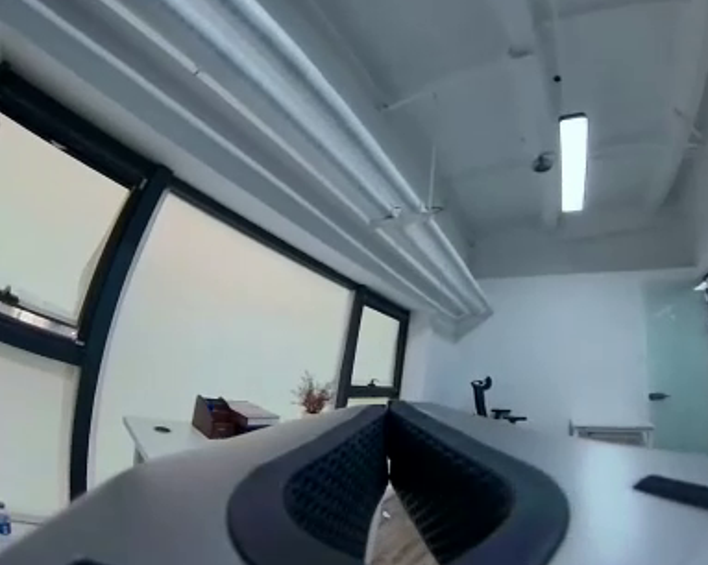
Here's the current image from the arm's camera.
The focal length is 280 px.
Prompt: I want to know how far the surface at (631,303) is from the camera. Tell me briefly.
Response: The distance from the camera to the surface at (631,303) is 93.0 inches.

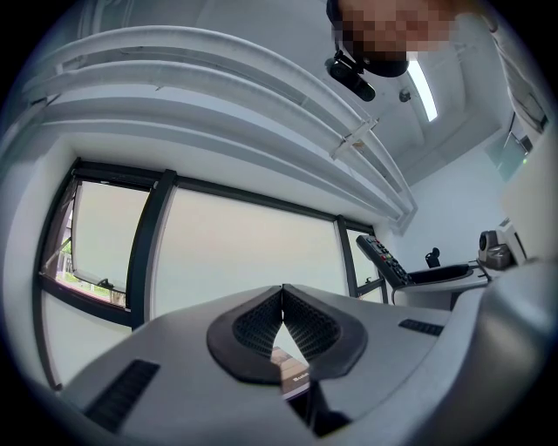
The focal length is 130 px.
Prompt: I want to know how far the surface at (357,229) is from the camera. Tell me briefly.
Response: The distance from the camera to the surface at (357,229) is 65.9 inches.

